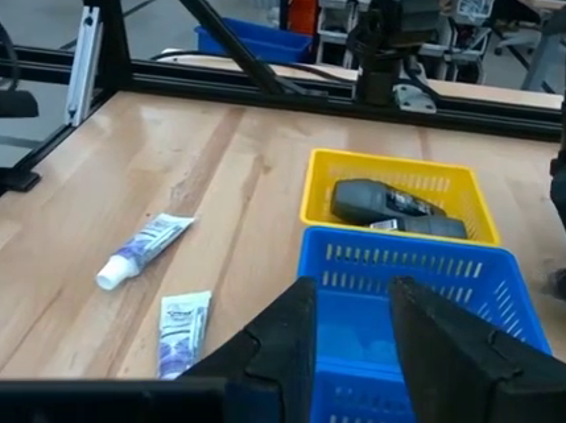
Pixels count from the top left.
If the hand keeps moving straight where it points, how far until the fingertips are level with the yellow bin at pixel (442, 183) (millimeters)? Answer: 289 millimeters
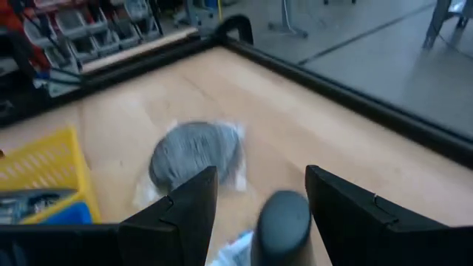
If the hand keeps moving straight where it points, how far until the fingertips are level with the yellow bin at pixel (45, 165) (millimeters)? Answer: 123 millimeters
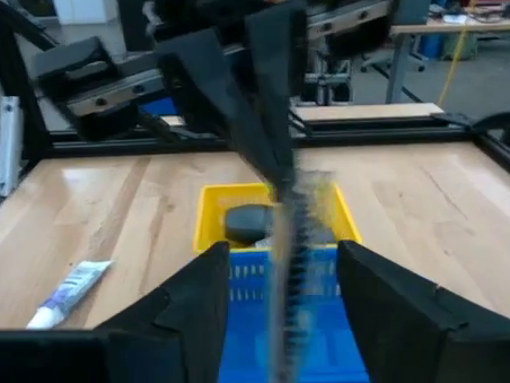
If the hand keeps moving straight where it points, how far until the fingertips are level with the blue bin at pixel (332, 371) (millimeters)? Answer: 75 millimeters
